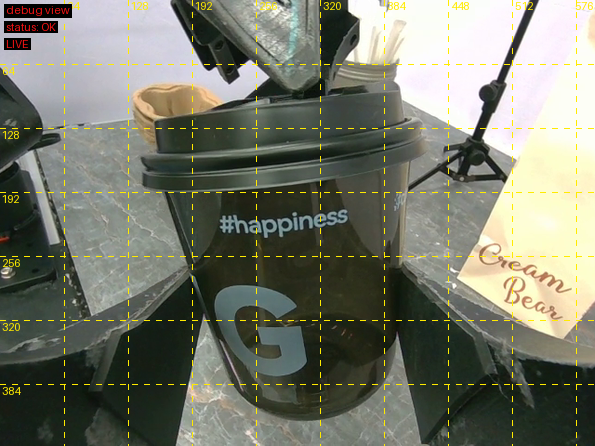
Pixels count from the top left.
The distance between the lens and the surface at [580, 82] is twenty-nine centimetres.
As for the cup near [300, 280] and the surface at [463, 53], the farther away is the surface at [463, 53].
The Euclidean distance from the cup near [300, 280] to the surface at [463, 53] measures eighty-one centimetres.
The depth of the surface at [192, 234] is eleven centimetres.
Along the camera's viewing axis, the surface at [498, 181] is sixty-three centimetres out.
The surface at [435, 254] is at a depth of forty-seven centimetres.
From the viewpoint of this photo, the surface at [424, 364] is eleven centimetres away.
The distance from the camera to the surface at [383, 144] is ten centimetres.
